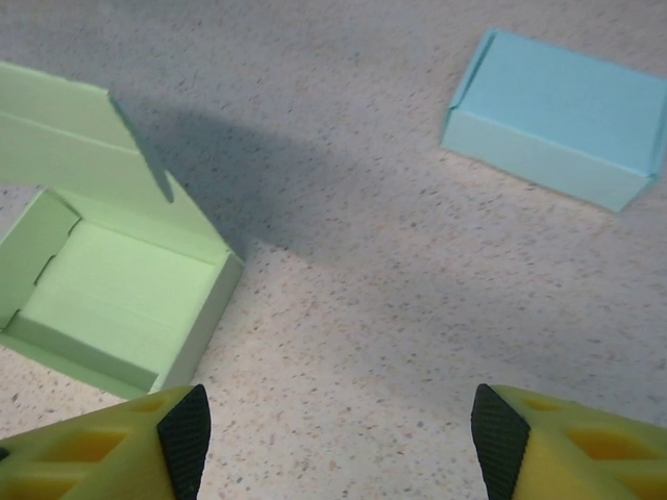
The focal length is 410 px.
Would shoving the small light blue box at <573, 122> leftward bring it closer to the middle of the picture?
yes
Which vertical edge of the picture, left or right, is furthest from the paper box at <119, 276>?
right
Should a centred tool travel towards or away from the left side of the frame to grab the paper box at <119, 276>?
towards
